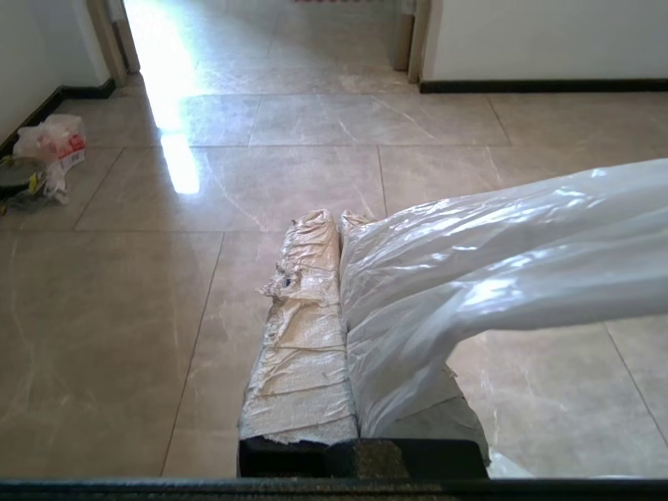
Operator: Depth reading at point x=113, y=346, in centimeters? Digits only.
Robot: 86.0
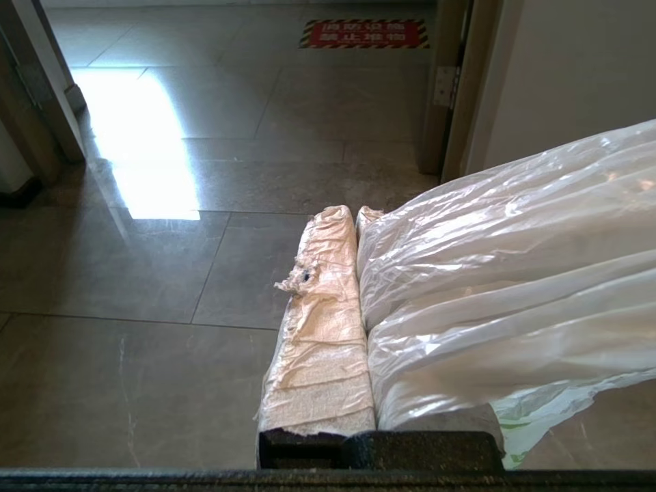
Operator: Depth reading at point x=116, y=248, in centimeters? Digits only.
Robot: 108.0
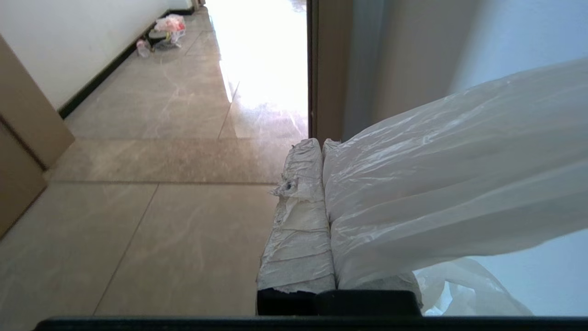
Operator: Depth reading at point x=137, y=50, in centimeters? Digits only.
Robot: 190.0
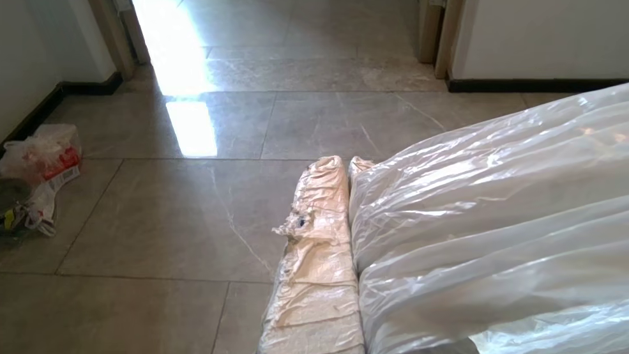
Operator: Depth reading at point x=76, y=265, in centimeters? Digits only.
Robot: 91.9
